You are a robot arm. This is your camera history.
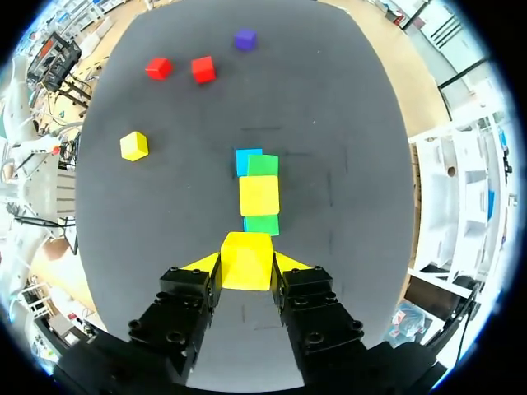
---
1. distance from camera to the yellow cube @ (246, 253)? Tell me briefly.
Estimated at 9.5 cm.
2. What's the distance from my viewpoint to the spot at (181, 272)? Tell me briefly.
Roughly 7.4 cm.
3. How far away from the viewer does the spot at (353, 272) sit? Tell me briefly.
Roughly 22.0 cm.
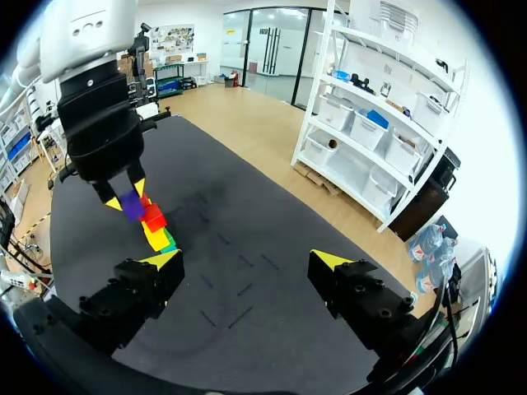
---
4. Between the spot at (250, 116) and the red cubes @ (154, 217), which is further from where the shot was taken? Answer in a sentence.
The more distant is the spot at (250, 116).
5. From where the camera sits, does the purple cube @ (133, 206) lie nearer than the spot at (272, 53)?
yes
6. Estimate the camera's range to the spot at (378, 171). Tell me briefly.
Maybe 129.5 cm.
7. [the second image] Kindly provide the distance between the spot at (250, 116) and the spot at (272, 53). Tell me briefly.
Close to 175.2 cm.
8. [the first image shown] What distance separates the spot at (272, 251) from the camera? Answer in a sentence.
It's 9.6 cm away.
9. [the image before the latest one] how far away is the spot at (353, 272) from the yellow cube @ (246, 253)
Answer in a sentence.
It's about 22.7 cm.
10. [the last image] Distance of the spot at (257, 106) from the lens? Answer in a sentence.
It's about 280.7 cm away.
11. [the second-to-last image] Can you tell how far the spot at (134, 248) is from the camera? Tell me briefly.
Looks like 21.3 cm.
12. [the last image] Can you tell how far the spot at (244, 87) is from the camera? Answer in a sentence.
The spot at (244, 87) sits about 362.9 cm away.
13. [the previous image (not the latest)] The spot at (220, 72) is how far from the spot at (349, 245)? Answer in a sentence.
I get 33.4 cm.
